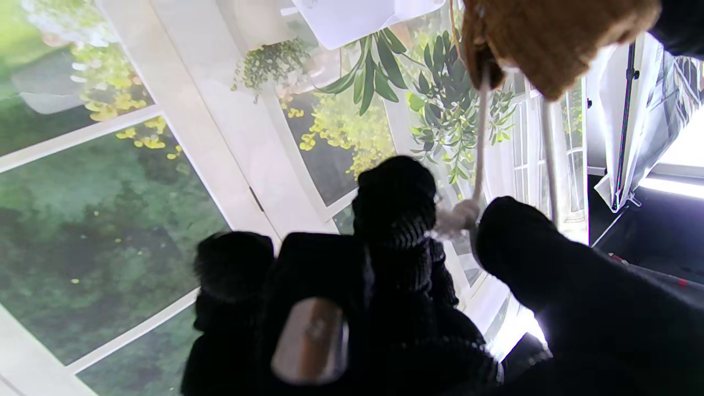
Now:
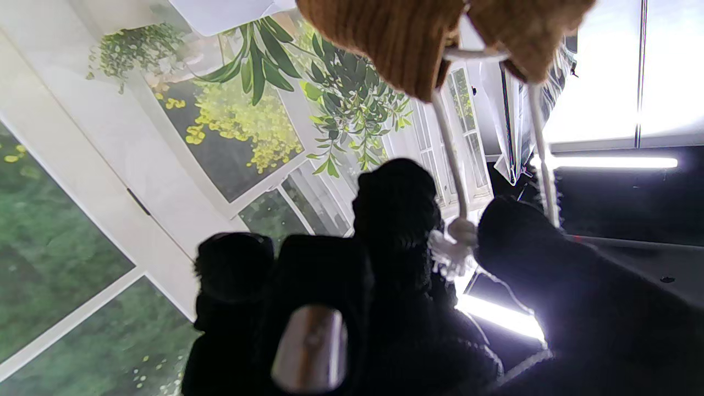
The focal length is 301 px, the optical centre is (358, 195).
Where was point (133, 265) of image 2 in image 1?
hidden
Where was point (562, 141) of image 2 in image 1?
[685, 165]
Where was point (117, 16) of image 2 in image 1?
[261, 33]
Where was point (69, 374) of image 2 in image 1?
[190, 336]
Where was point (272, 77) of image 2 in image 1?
[381, 88]
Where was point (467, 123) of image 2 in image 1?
[574, 140]
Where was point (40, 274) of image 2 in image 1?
[181, 252]
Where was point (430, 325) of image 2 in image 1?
on the gripper
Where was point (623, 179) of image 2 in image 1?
out of view
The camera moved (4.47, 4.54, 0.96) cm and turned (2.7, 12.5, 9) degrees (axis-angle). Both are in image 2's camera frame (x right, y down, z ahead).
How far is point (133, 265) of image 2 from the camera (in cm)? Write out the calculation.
In image 1: hidden, so can't triangulate
Depth by eye ≈ 35.9 cm
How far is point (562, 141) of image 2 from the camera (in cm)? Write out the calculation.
In image 1: (685, 165)
Lens distortion: too large to triangulate
Depth by eye ≈ 331.9 cm
